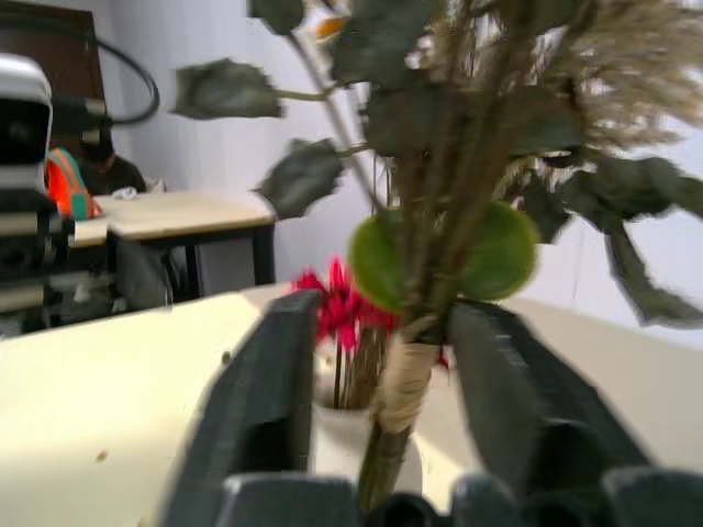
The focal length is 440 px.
If you measured from the camera, would the point at (x=456, y=295) or the point at (x=392, y=470) be closer? The point at (x=456, y=295).
If you measured from the camera, would the point at (x=32, y=165) or the point at (x=560, y=161) be closer? The point at (x=560, y=161).
If you measured from the camera, would the point at (x=328, y=66) or the point at (x=569, y=62) be closer? The point at (x=569, y=62).
Estimate the distance between the camera and the point at (x=415, y=232). Approx. 99 mm.
Report the point-to-point distance between the point at (x=392, y=470) and the point at (x=32, y=165). Approx. 202 mm.
distance the point at (x=415, y=232) and the point at (x=569, y=62) Approx. 49 mm.
